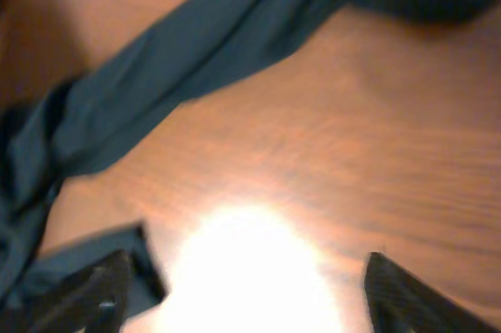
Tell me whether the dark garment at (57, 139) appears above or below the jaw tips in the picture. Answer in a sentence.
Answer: The dark garment at (57, 139) appears above the jaw tips in the picture.
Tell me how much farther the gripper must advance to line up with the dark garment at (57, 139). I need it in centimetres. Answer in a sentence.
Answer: The remaining forward travel before the fingers are even with the dark garment at (57, 139) is 22.3 centimetres.
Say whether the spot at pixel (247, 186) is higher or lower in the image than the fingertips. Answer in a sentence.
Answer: In the image, the spot at pixel (247, 186) appears higher than the fingertips.
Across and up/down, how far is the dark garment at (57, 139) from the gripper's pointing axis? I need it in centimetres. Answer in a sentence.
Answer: To center the dark garment at (57, 139) on the tool axis, the gripper moves 20.1 centimetres left and 3.5 centimetres down.
